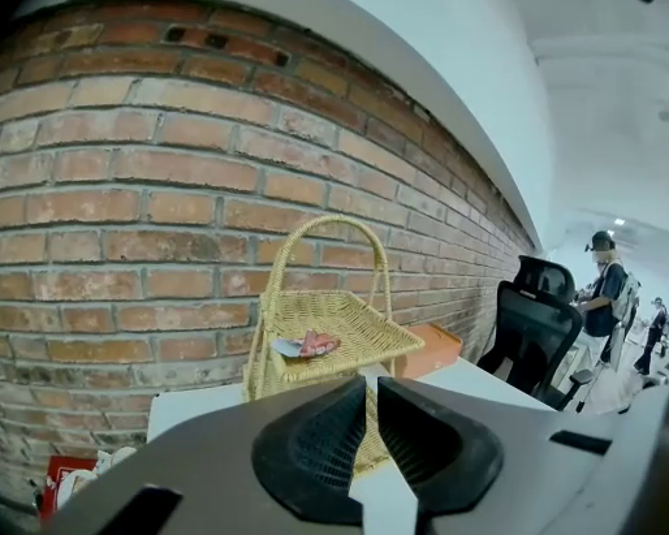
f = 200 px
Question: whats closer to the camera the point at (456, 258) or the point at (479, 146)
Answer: the point at (479, 146)

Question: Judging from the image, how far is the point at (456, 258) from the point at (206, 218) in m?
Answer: 0.780 metres

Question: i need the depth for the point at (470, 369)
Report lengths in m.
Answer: 0.466 metres

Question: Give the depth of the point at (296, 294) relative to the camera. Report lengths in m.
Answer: 0.324 metres

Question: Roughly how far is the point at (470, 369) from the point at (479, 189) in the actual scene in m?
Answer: 0.713 metres

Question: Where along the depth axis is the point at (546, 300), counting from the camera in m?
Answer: 0.540 metres

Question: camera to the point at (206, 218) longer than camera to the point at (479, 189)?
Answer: no

